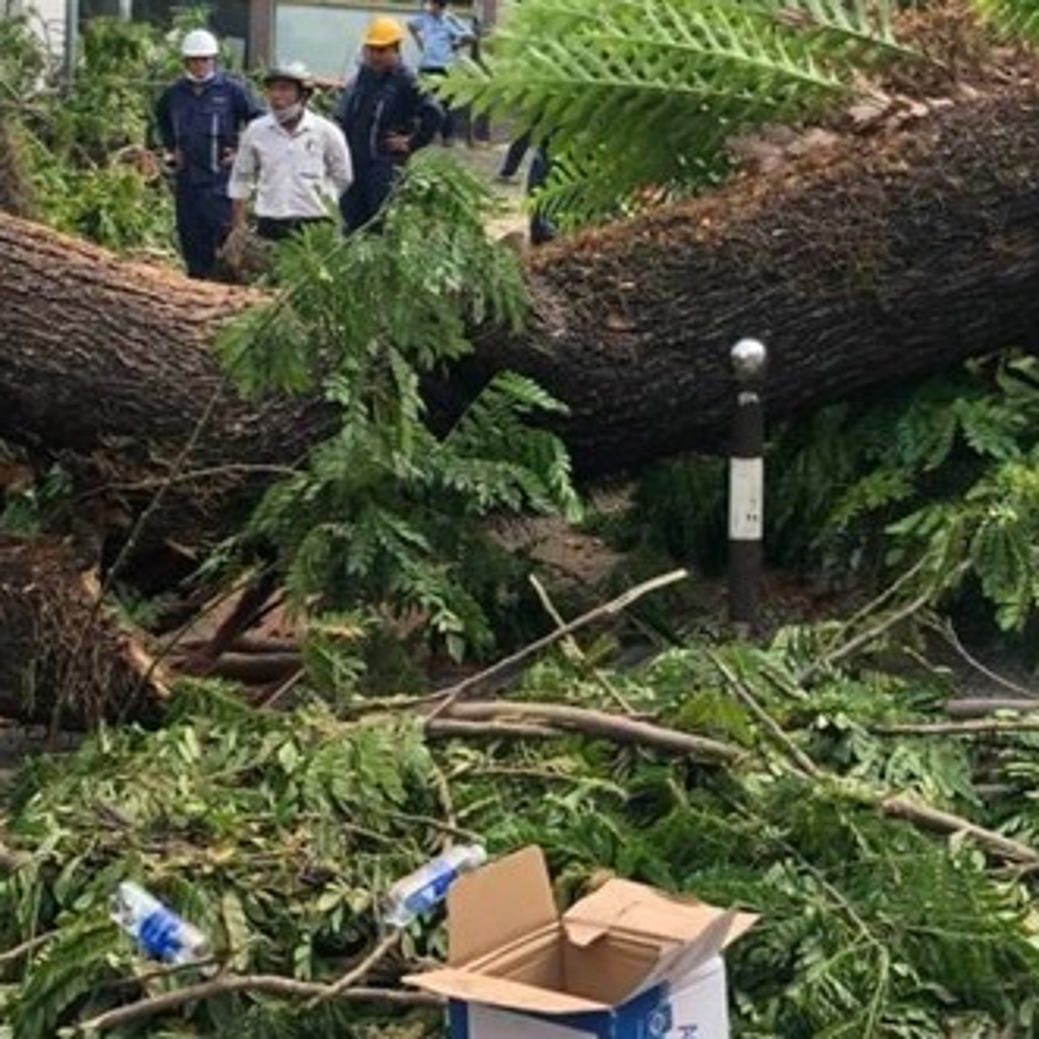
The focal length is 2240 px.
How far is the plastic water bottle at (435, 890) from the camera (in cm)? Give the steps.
Endpoints: (384, 919), (487, 852)
Physical size ≈ 19.6 cm
Size in pixels = √((487 - 384)² + (919 - 852)²) = 123 px
Distance = focal length × physical size / size in pixels = 2240 × 19.6 / 123 = 356.9 cm
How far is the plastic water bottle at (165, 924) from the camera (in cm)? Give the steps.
Endpoints: (114, 895), (200, 960)
Physical size ≈ 17.4 cm
Size in pixels = √((200 - 114)² + (960 - 895)²) = 108 px
Distance = focal length × physical size / size in pixels = 2240 × 17.4 / 108 = 360.9 cm
